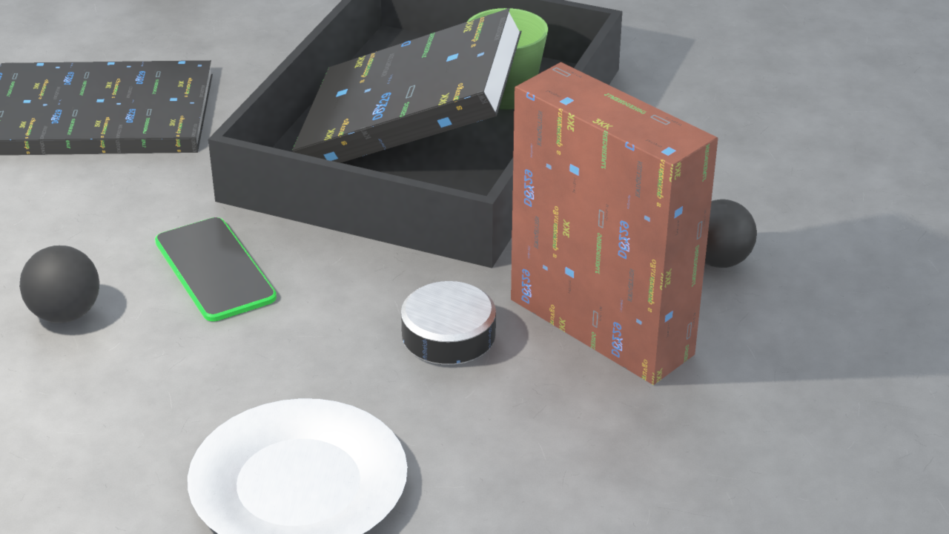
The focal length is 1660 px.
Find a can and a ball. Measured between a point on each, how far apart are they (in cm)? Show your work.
Can: pixel (448, 322), depth ≈ 146.8 cm
Ball: pixel (59, 284), depth ≈ 147.6 cm
Difference across the image ≈ 34.8 cm
Depth difference = 147.6 − 146.8 = 0.8 cm
Total distance = √(difference across the image² + depth difference²) = √(34.8² + 0.8²) = 34.8 cm
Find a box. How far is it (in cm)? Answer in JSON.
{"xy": [610, 219], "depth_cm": 139.6}
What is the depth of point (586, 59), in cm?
175.5
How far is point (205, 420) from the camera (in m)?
1.42
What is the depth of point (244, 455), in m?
1.38
